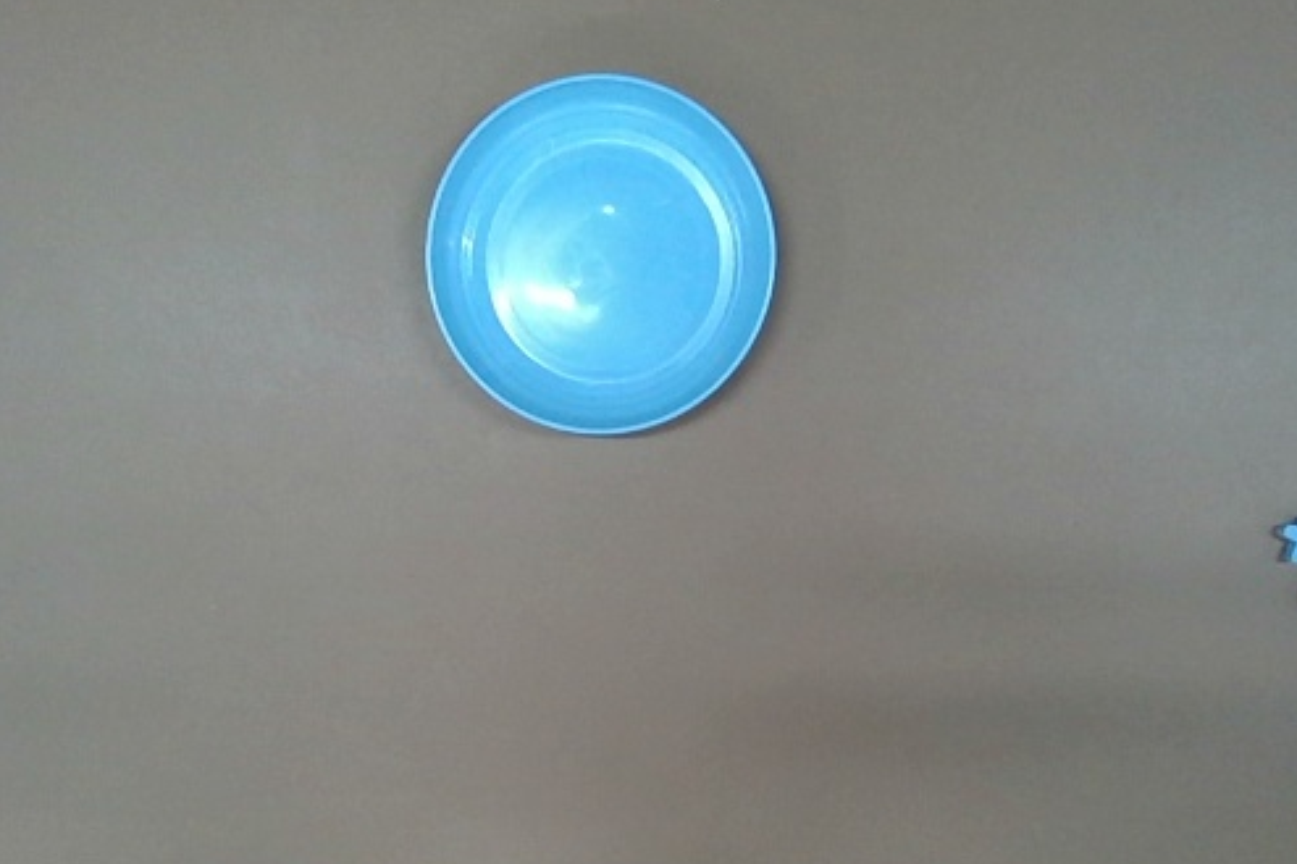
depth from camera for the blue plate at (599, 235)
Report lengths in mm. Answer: The depth is 593 millimetres.
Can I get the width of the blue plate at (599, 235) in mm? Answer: Somewhere near 199 millimetres.
